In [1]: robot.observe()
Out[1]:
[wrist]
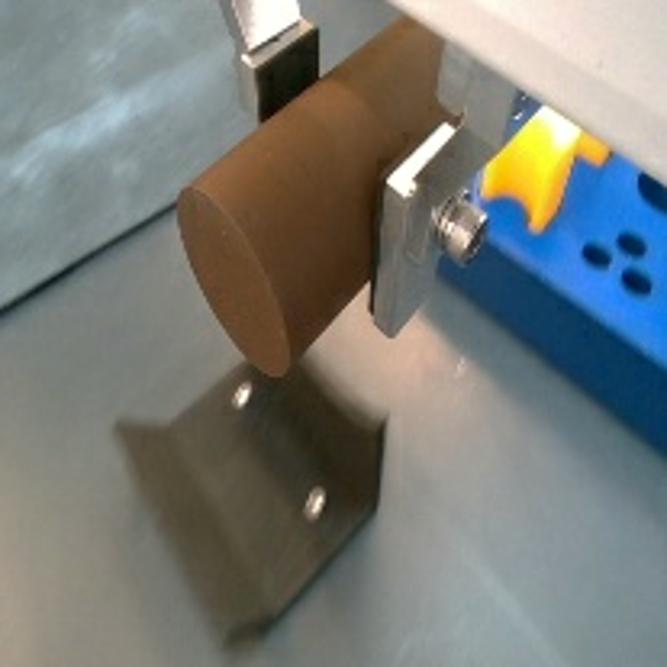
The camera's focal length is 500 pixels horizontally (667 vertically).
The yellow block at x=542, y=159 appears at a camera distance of 12.8 in.
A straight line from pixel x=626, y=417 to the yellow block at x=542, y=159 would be 5.3 in long.
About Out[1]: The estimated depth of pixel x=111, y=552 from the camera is 11.4 in.
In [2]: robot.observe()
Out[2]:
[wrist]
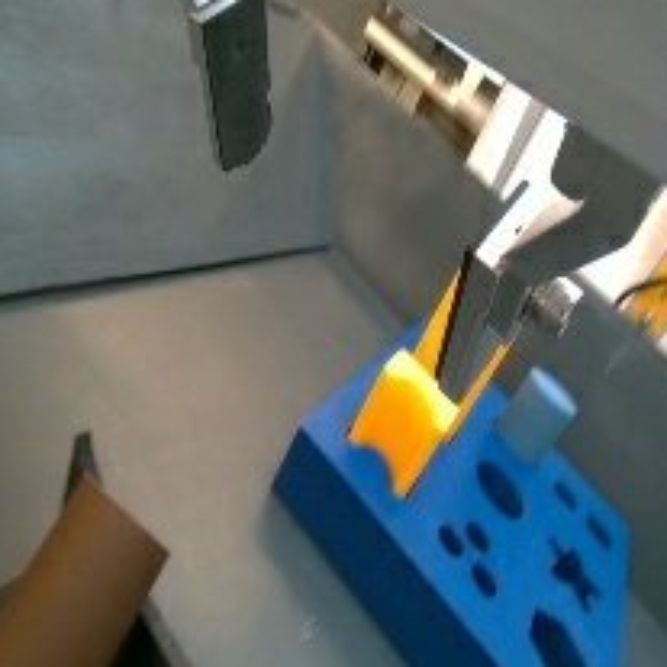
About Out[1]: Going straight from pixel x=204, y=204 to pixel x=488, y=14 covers 2.6 in.
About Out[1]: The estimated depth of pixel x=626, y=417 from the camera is 12.8 in.
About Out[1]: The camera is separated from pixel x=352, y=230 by 4.5 in.
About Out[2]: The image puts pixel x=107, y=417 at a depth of 12.5 in.
